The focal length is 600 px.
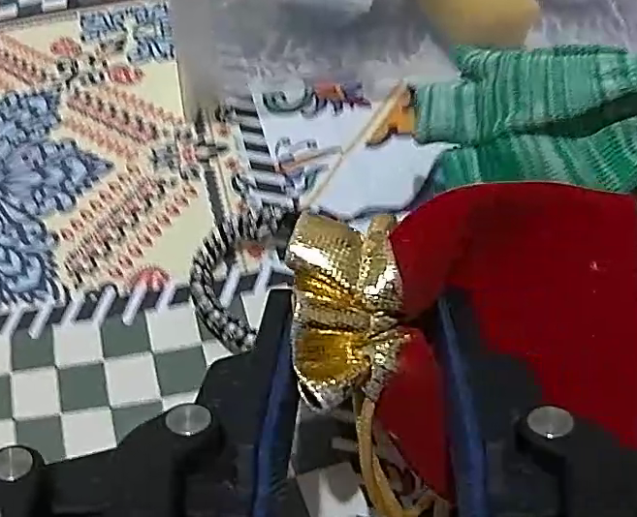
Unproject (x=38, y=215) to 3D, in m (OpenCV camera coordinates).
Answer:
(-0.099, -0.012, 0.193)

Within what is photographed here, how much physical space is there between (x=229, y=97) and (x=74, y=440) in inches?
5.59

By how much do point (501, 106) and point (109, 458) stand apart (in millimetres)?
130

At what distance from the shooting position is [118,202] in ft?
0.655

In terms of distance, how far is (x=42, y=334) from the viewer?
16.8 centimetres

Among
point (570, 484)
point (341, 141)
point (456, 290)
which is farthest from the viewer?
point (341, 141)

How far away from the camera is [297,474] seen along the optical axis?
0.149 metres

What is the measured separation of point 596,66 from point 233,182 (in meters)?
0.127

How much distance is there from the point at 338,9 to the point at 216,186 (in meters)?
0.078

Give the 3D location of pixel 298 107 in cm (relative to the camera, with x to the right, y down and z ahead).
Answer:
(-0.9, -6.0, 23.4)

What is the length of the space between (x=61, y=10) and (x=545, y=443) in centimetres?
29.7

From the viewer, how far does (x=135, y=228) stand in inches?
7.62

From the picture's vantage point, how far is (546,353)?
123mm

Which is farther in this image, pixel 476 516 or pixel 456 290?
pixel 456 290

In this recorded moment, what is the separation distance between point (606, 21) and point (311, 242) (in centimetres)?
21.4

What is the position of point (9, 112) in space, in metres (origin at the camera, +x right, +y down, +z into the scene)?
(-0.132, -0.056, 0.222)

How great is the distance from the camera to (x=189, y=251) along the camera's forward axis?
0.624 feet

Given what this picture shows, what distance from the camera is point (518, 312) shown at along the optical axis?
12.5cm

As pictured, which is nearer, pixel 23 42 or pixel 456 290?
pixel 456 290

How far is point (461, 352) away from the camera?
0.100 meters

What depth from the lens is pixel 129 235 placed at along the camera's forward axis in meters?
0.192

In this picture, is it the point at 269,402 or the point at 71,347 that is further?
the point at 71,347

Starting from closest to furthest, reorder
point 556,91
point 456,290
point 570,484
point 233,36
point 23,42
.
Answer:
1. point 570,484
2. point 456,290
3. point 556,91
4. point 233,36
5. point 23,42
